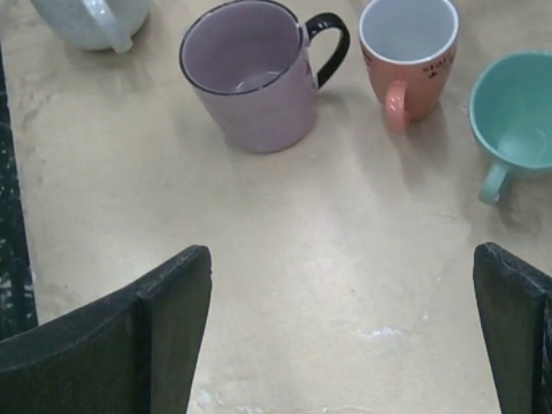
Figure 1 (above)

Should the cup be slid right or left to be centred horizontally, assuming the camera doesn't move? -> left
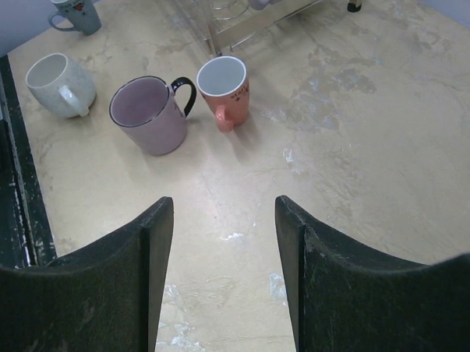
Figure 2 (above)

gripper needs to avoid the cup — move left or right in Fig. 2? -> right
